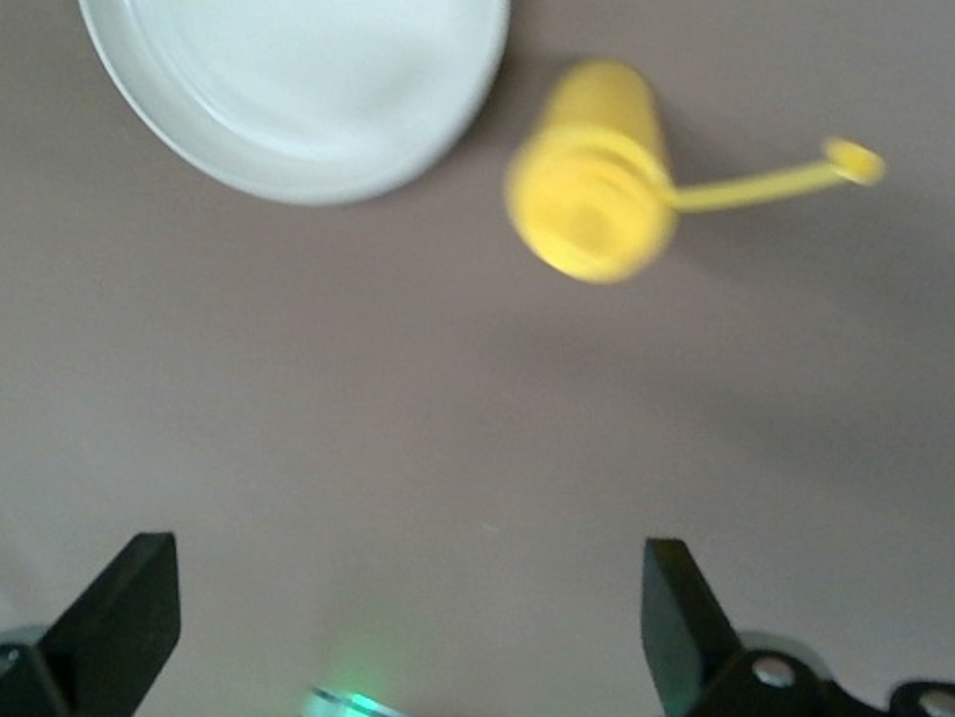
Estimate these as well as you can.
What's the approach distance from the fingertips to the yellow bottle at pixel (589, 193) in inches?
Answer:
3.5 inches
Please check if the fingers are aligned to the yellow bottle at pixel (589, 193) within 2 inches. True or false?
Answer:
false
